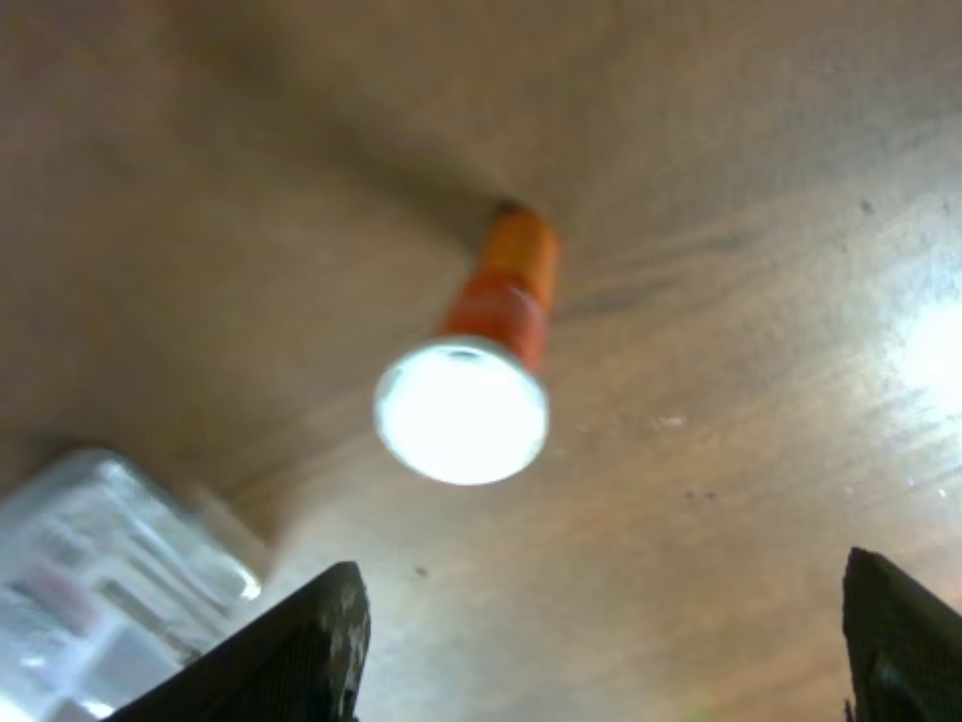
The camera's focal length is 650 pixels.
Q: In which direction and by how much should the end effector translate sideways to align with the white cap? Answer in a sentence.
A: The left-right offset of the white cap with respect to the end effector is 2.5 cm to the left.
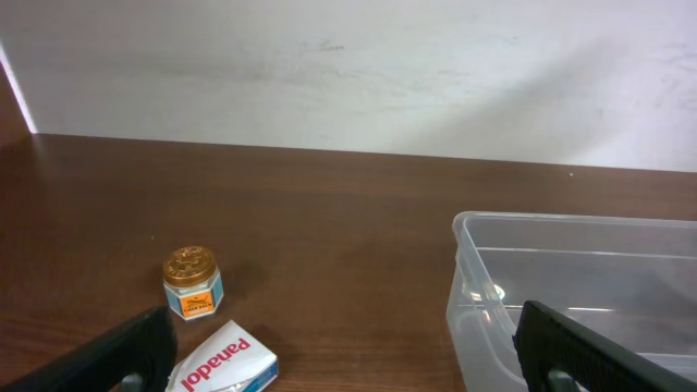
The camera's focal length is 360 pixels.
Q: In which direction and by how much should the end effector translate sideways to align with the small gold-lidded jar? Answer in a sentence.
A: The left-right offset of the small gold-lidded jar with respect to the end effector is 12.1 cm to the left.
